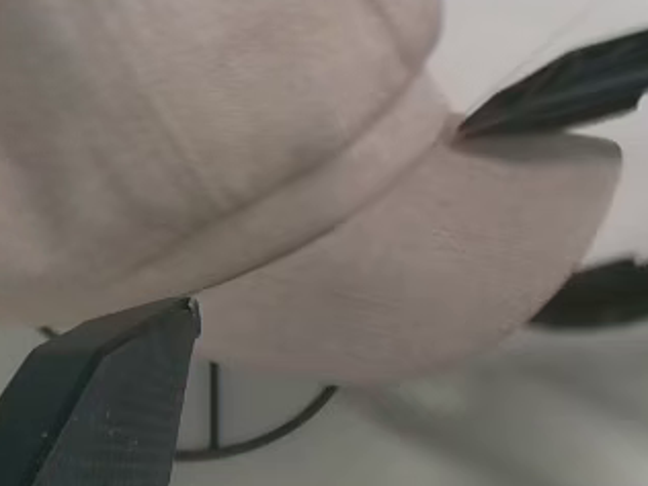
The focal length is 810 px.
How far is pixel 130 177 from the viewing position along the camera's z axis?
177mm

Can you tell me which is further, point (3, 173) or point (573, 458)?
point (573, 458)

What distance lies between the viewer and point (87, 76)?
0.175 m

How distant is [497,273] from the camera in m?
0.206

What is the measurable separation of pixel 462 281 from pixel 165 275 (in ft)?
0.241

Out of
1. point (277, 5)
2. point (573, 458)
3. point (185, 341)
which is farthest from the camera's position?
point (573, 458)

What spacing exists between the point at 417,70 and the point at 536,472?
0.530 feet

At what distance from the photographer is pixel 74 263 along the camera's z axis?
18.6 centimetres

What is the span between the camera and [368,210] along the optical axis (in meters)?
0.210

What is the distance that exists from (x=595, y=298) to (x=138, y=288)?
125mm

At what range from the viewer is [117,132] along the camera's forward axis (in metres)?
0.175

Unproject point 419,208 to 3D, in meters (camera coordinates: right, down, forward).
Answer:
(0.025, -0.009, 0.213)

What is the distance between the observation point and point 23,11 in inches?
7.15

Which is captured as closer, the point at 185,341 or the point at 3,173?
the point at 185,341

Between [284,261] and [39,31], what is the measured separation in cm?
7.6

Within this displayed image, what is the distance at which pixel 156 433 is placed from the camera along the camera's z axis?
3.48 inches

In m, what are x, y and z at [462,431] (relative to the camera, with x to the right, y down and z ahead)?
(0.054, 0.073, 0.308)

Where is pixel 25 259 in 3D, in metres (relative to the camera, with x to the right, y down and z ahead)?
(-0.066, 0.004, 0.185)

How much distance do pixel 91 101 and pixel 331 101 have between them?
0.052 meters

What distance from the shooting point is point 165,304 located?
101 mm

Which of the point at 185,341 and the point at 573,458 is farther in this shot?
the point at 573,458

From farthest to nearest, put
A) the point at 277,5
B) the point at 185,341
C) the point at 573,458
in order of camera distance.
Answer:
1. the point at 573,458
2. the point at 277,5
3. the point at 185,341

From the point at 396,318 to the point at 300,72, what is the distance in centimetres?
6.5
